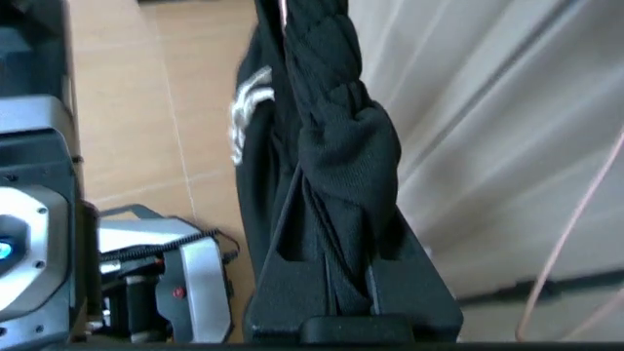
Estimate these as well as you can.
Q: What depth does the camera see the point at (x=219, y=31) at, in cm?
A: 151.3
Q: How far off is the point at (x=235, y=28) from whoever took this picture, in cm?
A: 153.6
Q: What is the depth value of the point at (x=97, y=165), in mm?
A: 1137
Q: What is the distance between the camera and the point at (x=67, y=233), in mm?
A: 342
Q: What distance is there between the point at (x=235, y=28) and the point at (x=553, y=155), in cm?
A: 142.3
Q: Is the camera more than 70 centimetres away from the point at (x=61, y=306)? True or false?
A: false
